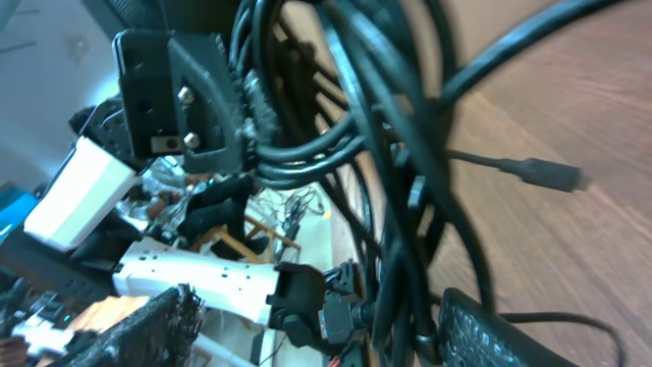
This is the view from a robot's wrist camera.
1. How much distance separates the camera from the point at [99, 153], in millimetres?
Roughly 283 millimetres
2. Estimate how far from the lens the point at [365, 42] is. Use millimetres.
Roughly 73 millimetres
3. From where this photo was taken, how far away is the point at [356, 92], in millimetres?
Roughly 72 millimetres
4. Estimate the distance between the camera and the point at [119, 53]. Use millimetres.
Roughly 145 millimetres
